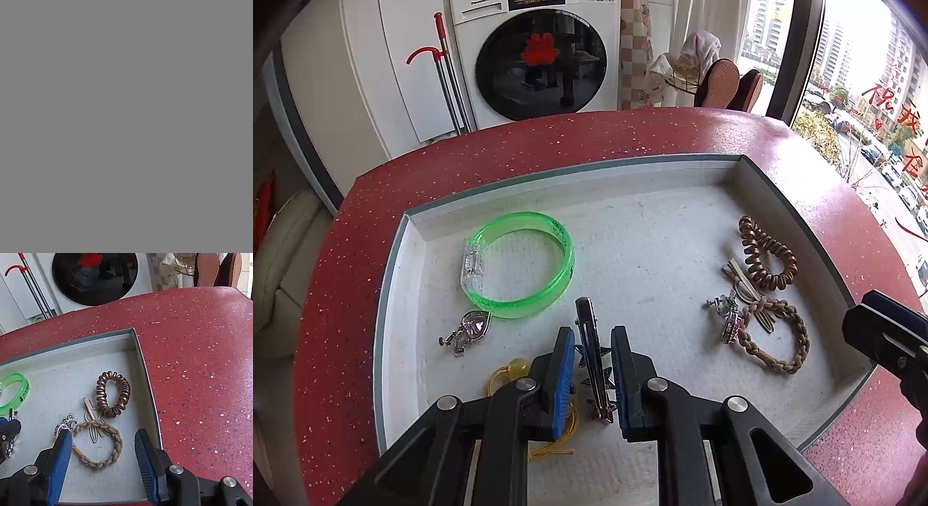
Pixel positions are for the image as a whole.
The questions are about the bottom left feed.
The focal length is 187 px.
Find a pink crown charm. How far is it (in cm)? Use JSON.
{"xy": [65, 423], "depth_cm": 21.3}
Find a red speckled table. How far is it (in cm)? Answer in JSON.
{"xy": [228, 392], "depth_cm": 18.4}
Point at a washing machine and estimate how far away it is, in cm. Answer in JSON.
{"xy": [94, 268], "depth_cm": 91.9}
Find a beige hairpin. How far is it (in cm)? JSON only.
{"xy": [90, 408], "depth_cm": 21.3}
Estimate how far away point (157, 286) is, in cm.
107.9
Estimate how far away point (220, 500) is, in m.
0.057
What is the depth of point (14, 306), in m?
1.054
